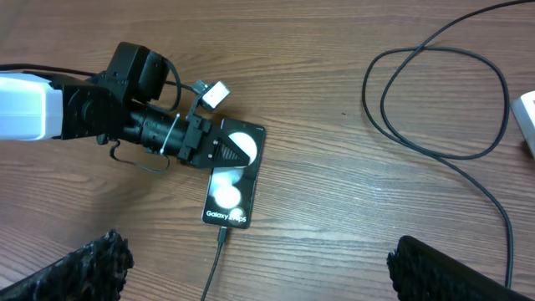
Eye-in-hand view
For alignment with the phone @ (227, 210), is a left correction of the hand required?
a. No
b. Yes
b
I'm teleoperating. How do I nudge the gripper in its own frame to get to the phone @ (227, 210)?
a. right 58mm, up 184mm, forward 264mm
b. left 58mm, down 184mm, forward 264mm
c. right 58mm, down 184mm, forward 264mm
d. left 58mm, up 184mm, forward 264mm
b
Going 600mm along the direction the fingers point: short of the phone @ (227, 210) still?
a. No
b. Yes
a
